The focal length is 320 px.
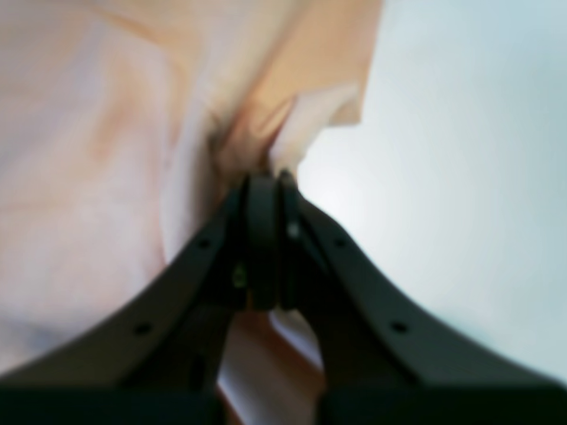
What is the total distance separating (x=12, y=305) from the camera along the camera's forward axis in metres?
0.14

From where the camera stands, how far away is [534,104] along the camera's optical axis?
143mm

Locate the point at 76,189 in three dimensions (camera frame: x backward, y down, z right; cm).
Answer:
(-14.2, -1.0, -9.3)

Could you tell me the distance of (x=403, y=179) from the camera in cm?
14.4

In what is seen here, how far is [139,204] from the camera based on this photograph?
5.62 inches

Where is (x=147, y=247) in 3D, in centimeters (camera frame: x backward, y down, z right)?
(-14.4, 1.6, -6.1)

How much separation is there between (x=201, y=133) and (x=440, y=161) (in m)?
0.10

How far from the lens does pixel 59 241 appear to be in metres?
0.14

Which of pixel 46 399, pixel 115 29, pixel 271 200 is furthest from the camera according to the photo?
pixel 115 29

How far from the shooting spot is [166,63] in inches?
5.53

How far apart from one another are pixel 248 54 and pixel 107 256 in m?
0.11

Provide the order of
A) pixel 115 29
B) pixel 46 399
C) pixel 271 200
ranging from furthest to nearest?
pixel 115 29, pixel 271 200, pixel 46 399

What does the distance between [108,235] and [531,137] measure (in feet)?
0.63

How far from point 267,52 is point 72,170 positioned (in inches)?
3.92

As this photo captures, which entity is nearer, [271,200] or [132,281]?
[271,200]

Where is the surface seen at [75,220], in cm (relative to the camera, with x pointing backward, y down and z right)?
(-14.2, 0.4, -9.4)

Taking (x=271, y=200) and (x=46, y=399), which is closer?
(x=46, y=399)

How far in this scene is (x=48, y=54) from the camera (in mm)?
136

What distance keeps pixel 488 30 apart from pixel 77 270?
0.21 meters

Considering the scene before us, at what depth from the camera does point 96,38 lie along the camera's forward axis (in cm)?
13.7

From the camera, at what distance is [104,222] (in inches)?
5.63

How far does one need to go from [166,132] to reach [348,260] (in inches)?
3.99

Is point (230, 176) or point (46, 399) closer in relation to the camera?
point (46, 399)
